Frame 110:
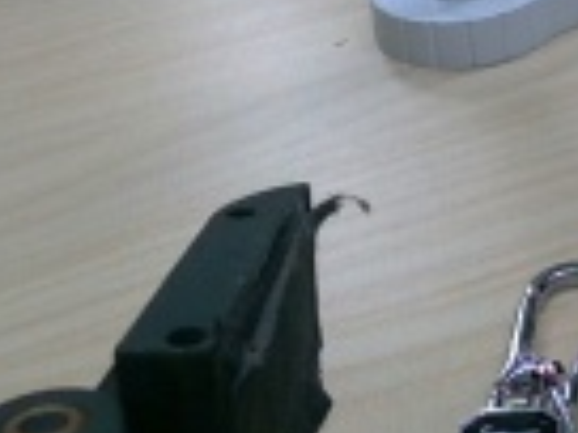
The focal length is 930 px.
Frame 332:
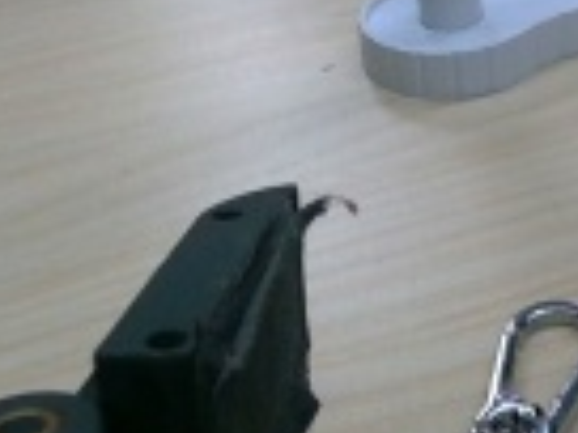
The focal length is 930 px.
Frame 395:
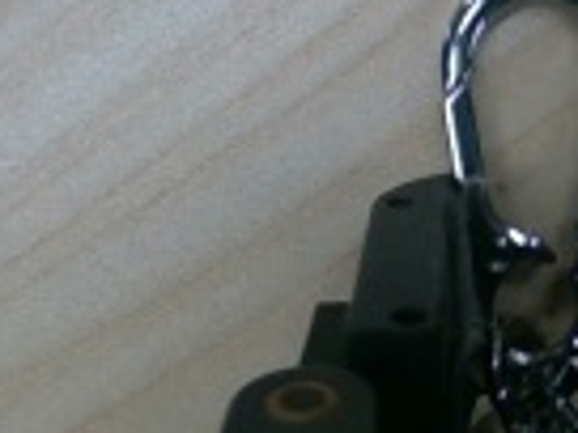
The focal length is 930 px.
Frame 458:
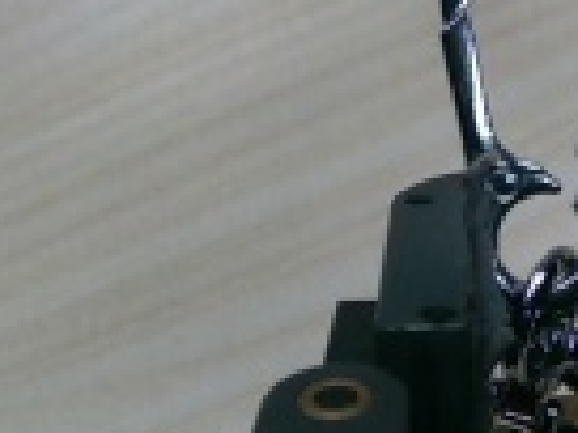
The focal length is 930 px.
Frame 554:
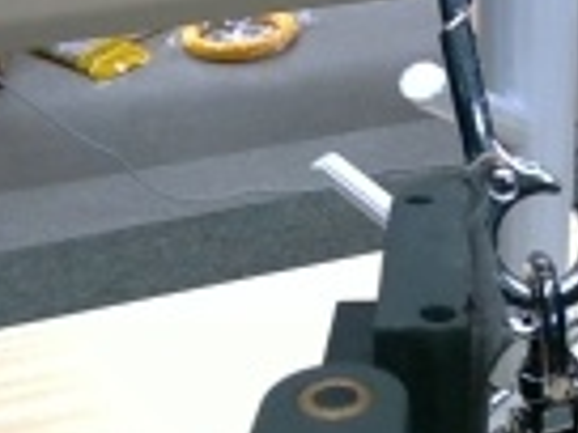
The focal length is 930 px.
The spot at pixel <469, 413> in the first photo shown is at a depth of 0.169 metres.
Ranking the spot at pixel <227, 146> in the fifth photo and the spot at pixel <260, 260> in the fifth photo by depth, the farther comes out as the spot at pixel <227, 146> in the fifth photo.
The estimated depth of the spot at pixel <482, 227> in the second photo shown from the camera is 0.222 metres.
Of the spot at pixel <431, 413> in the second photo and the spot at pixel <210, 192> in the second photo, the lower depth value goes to the spot at pixel <431, 413> in the second photo.
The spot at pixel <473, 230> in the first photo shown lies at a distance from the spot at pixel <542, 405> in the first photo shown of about 0.067 metres.
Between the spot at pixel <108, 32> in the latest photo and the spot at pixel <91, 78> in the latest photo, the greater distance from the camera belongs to the spot at pixel <91, 78> in the latest photo.
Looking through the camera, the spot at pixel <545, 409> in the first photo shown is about 0.147 metres away.
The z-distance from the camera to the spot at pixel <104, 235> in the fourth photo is 0.188 metres.
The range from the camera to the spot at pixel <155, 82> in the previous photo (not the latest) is 0.203 metres.
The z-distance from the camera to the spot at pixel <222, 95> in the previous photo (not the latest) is 0.198 metres.
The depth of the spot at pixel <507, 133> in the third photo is 0.107 metres.
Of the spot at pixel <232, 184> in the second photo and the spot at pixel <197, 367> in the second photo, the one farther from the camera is the spot at pixel <232, 184> in the second photo.
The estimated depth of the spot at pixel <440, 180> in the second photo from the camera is 0.241 metres.
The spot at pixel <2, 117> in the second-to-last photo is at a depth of 0.206 metres.
